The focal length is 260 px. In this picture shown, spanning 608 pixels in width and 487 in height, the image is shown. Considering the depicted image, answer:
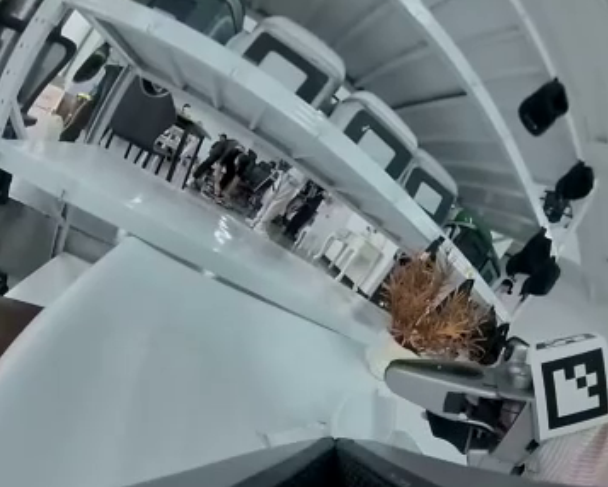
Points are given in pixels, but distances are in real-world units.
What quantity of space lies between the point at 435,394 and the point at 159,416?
0.729 feet

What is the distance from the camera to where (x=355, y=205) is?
120.9 centimetres

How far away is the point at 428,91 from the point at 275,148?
62.5cm

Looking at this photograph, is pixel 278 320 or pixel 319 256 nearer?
pixel 278 320

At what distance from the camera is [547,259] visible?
0.824 m

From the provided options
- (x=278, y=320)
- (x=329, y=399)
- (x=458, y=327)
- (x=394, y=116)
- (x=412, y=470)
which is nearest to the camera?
(x=412, y=470)

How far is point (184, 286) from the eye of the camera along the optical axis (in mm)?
364

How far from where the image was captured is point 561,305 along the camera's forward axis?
2.802 meters

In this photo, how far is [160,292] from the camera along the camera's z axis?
1.029ft

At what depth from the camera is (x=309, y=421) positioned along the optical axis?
0.227 m

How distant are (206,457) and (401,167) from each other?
34.31 inches

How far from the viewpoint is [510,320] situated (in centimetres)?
100.2

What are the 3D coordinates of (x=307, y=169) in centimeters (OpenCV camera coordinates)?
(1.2, -31.7, 112.7)

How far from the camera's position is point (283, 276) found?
2.514ft

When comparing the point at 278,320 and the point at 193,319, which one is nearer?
the point at 193,319

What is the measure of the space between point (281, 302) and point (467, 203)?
129.9 centimetres

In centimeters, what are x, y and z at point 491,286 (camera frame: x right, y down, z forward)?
(100.3, 18.4, 116.9)

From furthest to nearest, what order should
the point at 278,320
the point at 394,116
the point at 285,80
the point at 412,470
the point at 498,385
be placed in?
the point at 394,116
the point at 285,80
the point at 278,320
the point at 498,385
the point at 412,470

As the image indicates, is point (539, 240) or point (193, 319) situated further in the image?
point (539, 240)

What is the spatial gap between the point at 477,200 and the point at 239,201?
13.258 ft

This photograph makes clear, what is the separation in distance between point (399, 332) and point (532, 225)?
1051mm

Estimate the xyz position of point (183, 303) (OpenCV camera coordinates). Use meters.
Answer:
(-0.160, 0.073, 0.318)

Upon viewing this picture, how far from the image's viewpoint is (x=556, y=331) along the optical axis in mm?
2721
